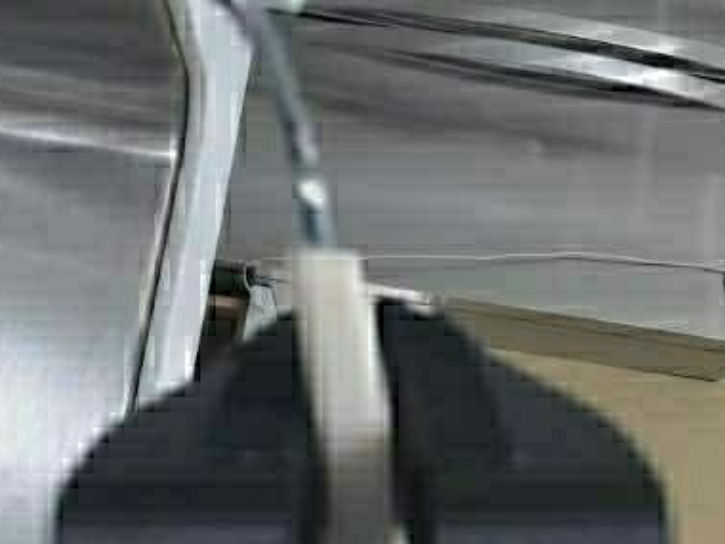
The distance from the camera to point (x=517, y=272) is 1.95 m.
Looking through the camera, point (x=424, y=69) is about 1.98 m away.
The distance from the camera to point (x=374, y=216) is 1.97 m.
